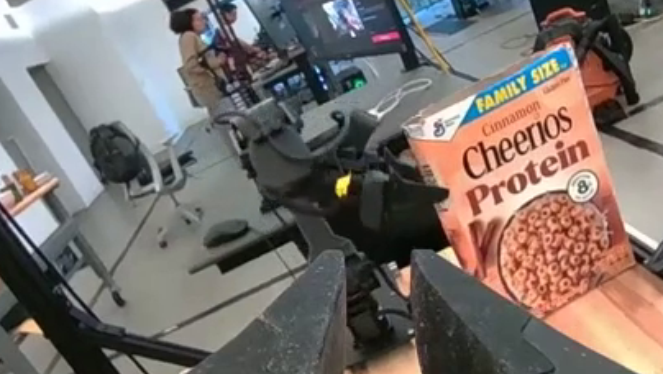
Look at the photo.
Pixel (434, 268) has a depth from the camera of 0.1 m.
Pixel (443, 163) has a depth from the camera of 0.6 m.
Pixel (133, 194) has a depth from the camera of 4.1 m.
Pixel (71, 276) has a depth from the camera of 3.5 m.
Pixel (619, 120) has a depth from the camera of 2.9 m.
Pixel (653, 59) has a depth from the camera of 3.4 m.
